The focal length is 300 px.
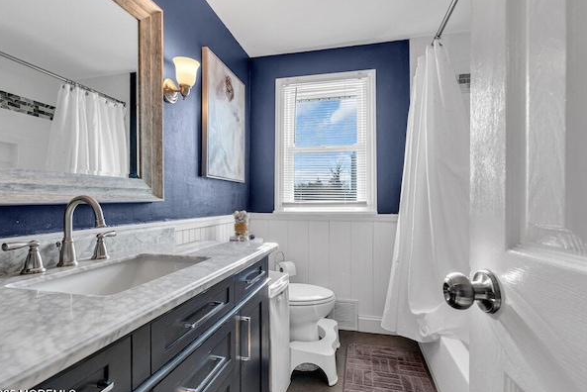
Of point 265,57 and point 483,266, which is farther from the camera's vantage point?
point 265,57

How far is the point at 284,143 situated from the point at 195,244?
1401mm

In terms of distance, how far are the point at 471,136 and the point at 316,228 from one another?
6.91 feet

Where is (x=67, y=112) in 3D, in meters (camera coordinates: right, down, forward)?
(-0.84, -0.31, 1.12)

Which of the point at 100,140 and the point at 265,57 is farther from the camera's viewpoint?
the point at 265,57

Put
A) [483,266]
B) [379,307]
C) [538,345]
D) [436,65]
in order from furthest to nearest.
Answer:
[379,307]
[436,65]
[483,266]
[538,345]

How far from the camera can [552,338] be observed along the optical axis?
0.34m

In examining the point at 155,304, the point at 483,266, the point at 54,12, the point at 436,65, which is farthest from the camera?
the point at 436,65

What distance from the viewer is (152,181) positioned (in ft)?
5.01

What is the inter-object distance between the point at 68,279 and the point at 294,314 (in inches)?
52.0

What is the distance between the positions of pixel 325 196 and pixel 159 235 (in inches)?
60.9

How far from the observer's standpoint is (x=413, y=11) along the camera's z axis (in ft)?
7.22

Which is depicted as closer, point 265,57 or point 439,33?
point 439,33

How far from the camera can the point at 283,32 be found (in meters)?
2.46

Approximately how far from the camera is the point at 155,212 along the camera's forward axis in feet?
5.18

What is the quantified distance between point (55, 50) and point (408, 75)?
2.41 metres

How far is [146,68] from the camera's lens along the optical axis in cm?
149

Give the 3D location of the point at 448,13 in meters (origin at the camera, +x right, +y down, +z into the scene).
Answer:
(0.89, -1.05, 1.73)

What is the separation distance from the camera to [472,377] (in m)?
0.59

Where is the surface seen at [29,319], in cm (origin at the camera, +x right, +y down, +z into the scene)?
(-52, 24, 58)

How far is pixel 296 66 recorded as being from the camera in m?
2.78

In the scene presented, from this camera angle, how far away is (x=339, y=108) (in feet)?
8.92

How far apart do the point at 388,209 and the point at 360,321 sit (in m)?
0.99
